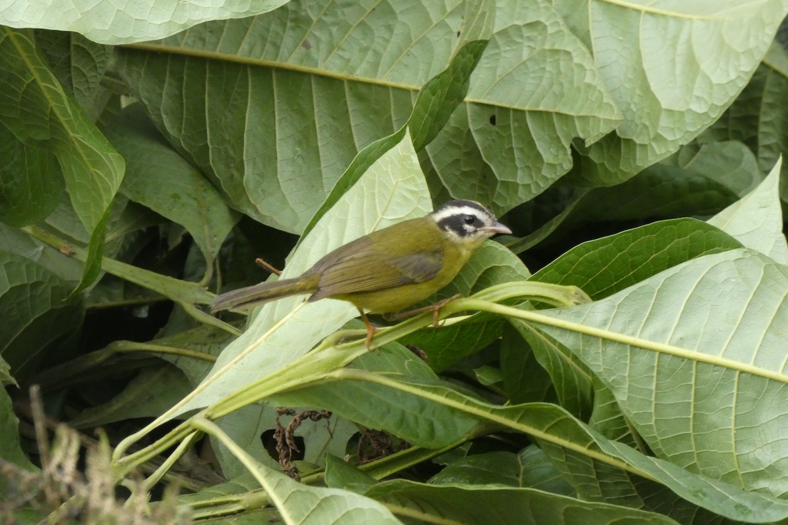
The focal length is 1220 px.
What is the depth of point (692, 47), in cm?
52.1
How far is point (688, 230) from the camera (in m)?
0.434
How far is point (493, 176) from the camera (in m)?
0.533
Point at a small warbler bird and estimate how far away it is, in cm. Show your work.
Pixel: (385, 264)
Opposite edges: (213, 309), (505, 227)
Apparent span = √((505 − 213)² + (309 − 227)²) = 303 px
Real span ≈ 12.5 cm
Depth = focal length × real span / apparent span = 1220 × 12.5 / 303 = 50.3 cm
